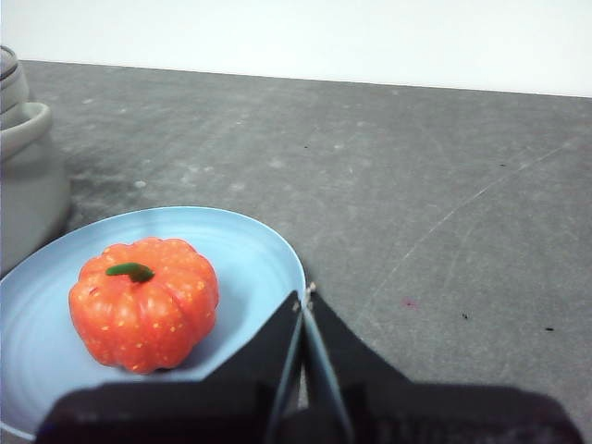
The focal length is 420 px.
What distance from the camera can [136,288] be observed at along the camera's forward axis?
225 millimetres

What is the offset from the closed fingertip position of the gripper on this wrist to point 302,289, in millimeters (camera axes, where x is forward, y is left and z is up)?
(137, 0, -19)

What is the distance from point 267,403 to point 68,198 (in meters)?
0.34

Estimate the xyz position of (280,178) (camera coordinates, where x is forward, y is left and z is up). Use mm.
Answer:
(443, 24, 44)

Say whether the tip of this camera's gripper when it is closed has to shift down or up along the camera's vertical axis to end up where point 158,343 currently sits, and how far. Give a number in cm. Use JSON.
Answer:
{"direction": "down", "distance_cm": 3.9}

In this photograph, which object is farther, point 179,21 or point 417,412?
point 179,21

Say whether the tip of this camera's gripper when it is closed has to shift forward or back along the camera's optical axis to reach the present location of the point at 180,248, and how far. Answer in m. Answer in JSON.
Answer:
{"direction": "forward", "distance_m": 0.118}

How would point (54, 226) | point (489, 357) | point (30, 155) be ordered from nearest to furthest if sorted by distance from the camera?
point (489, 357) → point (30, 155) → point (54, 226)

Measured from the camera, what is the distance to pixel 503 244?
0.35 m

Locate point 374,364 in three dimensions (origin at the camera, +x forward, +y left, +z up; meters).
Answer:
(0.085, -0.014, -0.029)

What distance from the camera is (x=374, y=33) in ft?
2.28

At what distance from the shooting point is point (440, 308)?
0.29m

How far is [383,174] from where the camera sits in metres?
0.45

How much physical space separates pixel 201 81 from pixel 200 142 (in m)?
0.27

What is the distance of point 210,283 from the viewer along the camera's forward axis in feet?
0.81

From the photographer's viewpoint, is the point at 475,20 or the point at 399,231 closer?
the point at 399,231

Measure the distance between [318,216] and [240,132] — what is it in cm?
22.0

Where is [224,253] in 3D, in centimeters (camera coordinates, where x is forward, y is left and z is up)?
(33.1, 6.3, -2.6)

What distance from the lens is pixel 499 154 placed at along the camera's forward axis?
48.8 cm

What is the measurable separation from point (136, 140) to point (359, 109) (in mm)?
315

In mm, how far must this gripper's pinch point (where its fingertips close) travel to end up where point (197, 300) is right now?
115

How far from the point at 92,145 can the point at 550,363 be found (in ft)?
1.69

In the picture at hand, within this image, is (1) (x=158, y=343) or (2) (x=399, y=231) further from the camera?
(2) (x=399, y=231)

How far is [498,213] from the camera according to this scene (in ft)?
1.27

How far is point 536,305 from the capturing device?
291 millimetres

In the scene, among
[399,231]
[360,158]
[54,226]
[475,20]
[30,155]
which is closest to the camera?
[30,155]

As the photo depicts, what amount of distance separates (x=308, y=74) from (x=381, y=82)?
0.13m
